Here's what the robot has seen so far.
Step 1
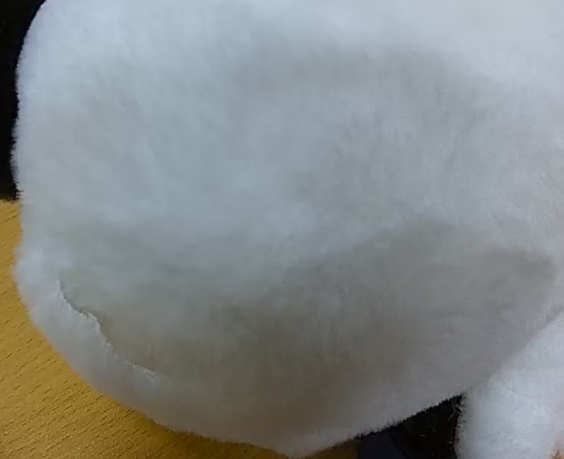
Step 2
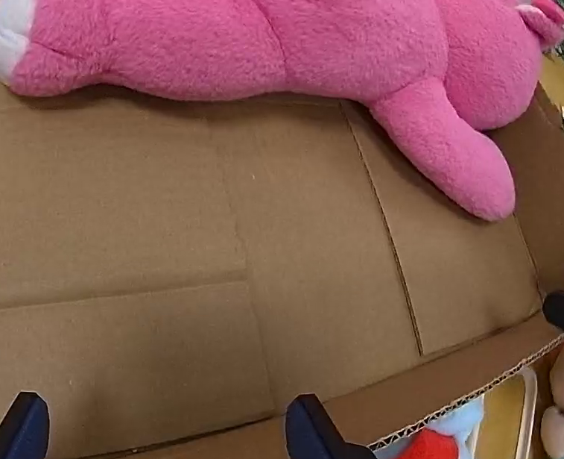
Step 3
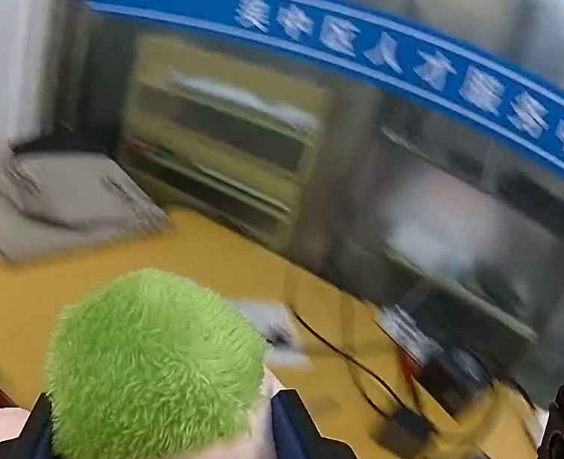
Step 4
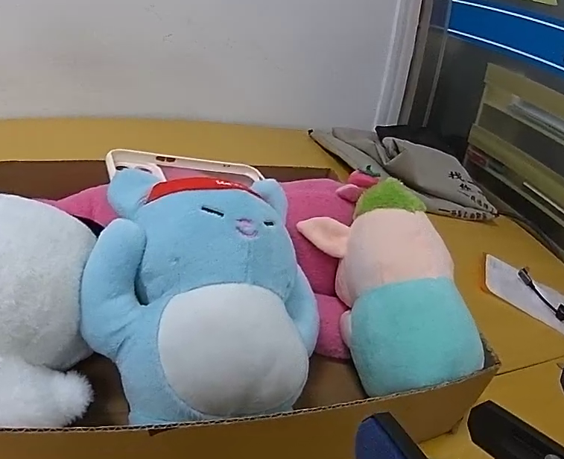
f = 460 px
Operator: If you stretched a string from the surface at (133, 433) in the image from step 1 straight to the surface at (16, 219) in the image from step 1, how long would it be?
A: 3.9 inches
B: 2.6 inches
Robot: A
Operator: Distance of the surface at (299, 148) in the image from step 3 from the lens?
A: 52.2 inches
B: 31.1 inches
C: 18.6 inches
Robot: B
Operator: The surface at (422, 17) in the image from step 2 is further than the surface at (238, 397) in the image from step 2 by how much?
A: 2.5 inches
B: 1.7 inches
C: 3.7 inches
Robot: B
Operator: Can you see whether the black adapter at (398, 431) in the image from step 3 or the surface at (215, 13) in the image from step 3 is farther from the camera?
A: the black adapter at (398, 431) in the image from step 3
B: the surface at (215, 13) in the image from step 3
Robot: B
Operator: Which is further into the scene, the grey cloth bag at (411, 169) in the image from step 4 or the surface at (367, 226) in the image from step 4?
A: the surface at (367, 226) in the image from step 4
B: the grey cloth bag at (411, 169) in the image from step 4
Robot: B
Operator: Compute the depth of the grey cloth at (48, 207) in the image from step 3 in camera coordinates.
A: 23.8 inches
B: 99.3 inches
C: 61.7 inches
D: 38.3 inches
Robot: A
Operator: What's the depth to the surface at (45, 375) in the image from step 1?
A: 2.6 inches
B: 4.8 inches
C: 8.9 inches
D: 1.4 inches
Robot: B
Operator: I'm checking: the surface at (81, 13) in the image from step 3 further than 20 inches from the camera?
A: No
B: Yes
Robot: B
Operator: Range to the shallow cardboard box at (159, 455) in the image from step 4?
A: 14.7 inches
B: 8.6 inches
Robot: B
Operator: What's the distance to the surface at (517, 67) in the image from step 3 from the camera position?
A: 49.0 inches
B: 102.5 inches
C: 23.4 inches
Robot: C
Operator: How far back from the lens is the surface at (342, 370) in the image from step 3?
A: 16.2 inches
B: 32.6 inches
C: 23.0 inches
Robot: C
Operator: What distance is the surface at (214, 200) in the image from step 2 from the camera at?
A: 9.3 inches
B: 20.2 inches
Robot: A
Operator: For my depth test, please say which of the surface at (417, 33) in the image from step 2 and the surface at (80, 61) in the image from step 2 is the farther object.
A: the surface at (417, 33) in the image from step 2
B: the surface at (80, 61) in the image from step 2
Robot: A
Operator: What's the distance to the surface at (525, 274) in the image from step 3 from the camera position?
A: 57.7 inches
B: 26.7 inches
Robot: B
